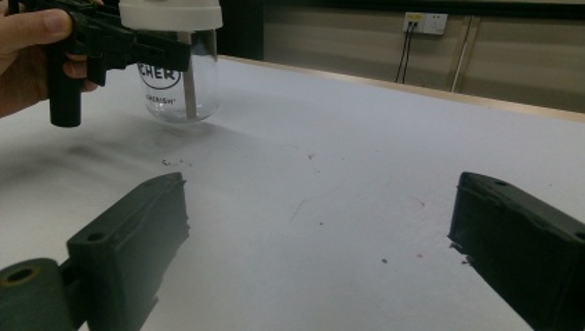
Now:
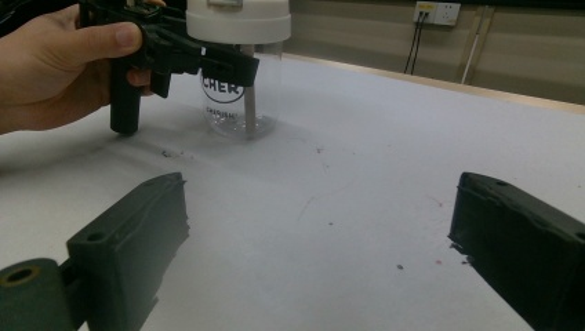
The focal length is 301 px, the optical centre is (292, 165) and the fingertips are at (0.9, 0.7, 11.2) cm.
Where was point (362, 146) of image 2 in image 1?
[350, 152]
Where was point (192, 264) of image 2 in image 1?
[192, 262]
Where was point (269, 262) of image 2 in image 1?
[265, 260]
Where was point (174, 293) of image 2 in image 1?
[173, 292]
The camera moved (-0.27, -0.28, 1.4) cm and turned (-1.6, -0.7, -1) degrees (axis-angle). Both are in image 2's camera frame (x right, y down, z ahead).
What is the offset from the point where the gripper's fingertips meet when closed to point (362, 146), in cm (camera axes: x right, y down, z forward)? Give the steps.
Same point in image 1: (350, 152)
Lens distortion: small
Without the rotation = (350, 152) rotated by (1.6, 0.7, 1) degrees = (354, 145)
Disparity in x = 354 − 362 = -8 px, too small to triangulate
Depth by eye ≈ 26.4 cm
Right of the camera = (x − centre x) × depth ÷ focal length = (362 − 292) × 26.4 ÷ 301 = 6.1 cm
Down from the camera = (y − centre y) × depth ÷ focal length = (146 − 165) × 26.4 ÷ 301 = -1.7 cm
Offset = (right, down, depth) − fingertips = (6.1, -1.7, 26.4) − (0.9, 0.7, 11.2) = (5.2, -2.4, 15.2) cm
Would the fingertips close on that exact spot? no
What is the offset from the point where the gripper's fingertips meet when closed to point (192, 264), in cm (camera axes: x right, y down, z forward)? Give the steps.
Same point in image 1: (192, 262)
Lens distortion: small
Without the rotation = (192, 262) rotated by (1.6, 0.7, 1) degrees = (195, 251)
Disparity in y = 251 − 264 = -13 px
Pixels from centre = 251 − 165 = 86 px
Depth = (focal length × move down − pixels from centre × move ahead) ÷ disparity = (301 × (-0.28) − 86 × 1.4) ÷ (-13) = (-84.28 − 120.4) ÷ (-13) = -204.68 ÷ (-13) = 15.7 cm
Right of the camera = (x − centre x) × depth ÷ focal length = (192 − 292) × 15.7 ÷ 301 = -5.2 cm
Down from the camera = (y − centre y) × depth ÷ focal length = (264 − 165) × 15.7 ÷ 301 = 5.2 cm
Offset = (right, down, depth) − fingertips = (-5.2, 5.2, 15.7) − (0.9, 0.7, 11.2) = (-6.1, 4.5, 4.5) cm
Would the fingertips close on that exact spot? no
